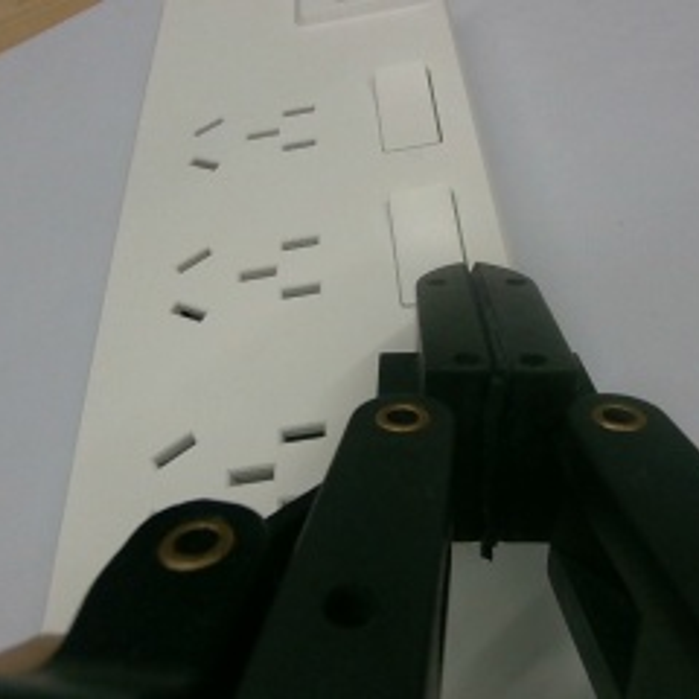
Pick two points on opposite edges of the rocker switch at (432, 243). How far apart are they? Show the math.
Physical size ≈ 1.4 cm
Edges: (395, 250), (461, 239)
Size in pixels = √((461 − 395)² + (250 − 239)²) = 67 px
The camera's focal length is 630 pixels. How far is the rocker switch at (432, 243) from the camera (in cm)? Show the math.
Distance from the camera = focal length × physical size / size in pixels = 630 × 1.4 / 67 = 13.2 cm
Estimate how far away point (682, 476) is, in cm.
6.8
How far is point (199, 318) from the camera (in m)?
0.130
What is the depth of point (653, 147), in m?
0.173
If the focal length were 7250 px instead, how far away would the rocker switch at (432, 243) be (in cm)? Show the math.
Distance from the camera = focal length × physical size / size in pixels = 7250 × 1.4 / 67 = 151.5 cm
